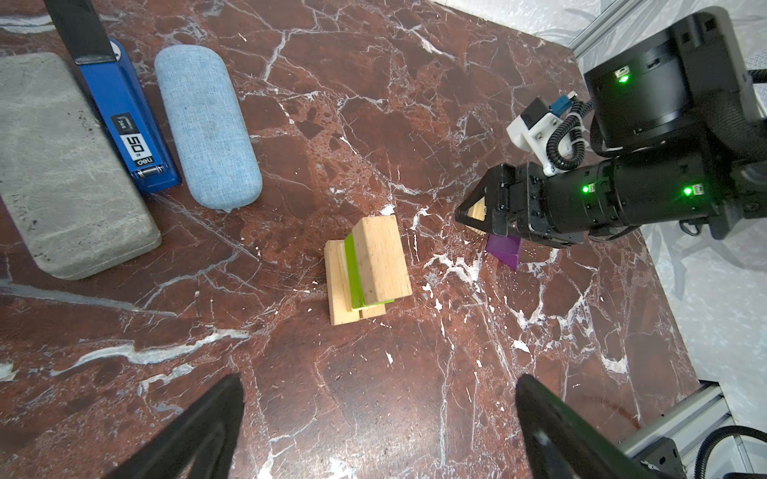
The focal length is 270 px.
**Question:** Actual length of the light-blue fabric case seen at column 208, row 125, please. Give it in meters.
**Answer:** 0.16 meters.

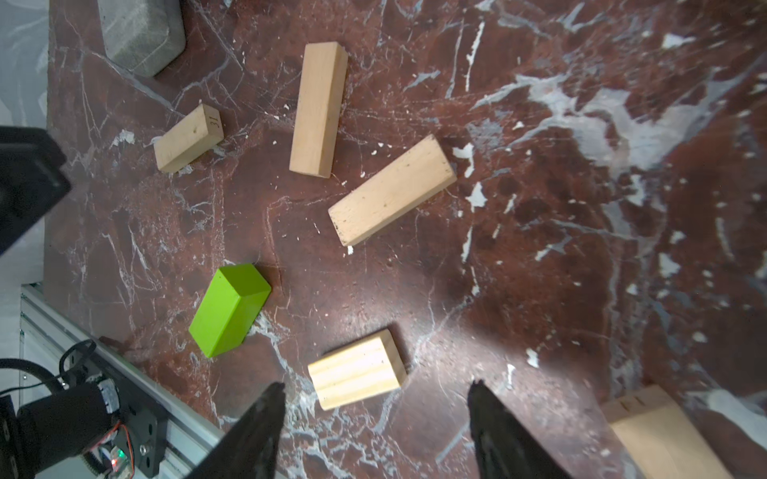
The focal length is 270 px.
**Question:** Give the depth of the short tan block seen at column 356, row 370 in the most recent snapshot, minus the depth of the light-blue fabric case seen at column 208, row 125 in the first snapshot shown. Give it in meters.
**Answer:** -0.08 meters.

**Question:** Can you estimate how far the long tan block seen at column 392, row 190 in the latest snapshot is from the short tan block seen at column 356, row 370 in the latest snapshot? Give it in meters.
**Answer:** 0.10 meters.

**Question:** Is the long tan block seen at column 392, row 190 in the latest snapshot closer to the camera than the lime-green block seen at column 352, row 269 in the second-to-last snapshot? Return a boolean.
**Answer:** True

